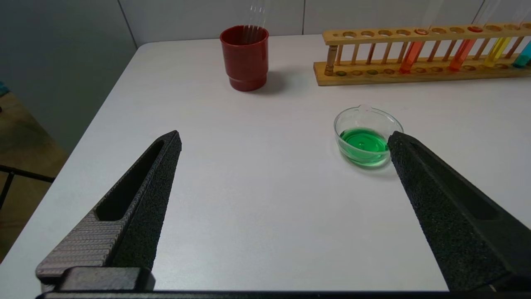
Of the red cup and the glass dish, the red cup is taller.
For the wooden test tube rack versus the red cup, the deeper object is the wooden test tube rack.
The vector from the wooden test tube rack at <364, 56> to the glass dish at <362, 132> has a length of 9 inches.
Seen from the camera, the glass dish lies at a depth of 16 inches.
